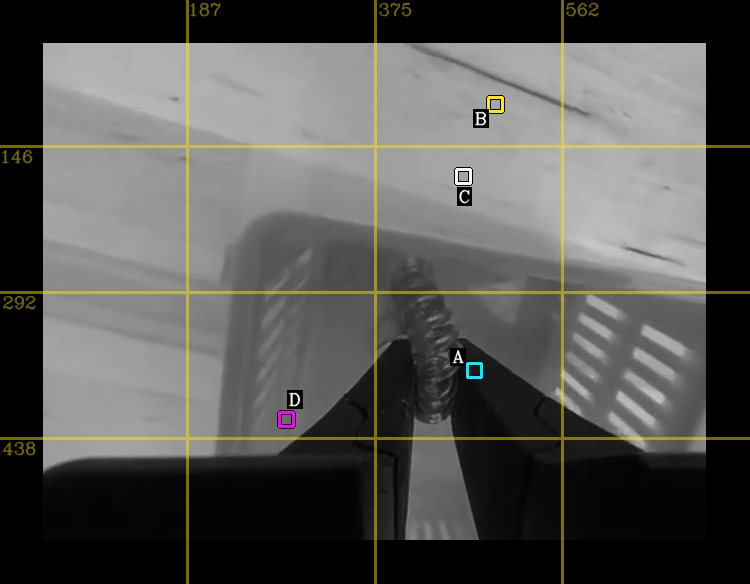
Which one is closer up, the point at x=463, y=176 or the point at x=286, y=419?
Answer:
point at x=463, y=176
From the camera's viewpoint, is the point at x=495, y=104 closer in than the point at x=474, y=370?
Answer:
No
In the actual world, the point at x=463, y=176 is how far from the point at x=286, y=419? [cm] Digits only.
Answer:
10.1
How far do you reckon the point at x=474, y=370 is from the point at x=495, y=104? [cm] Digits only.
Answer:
8.5
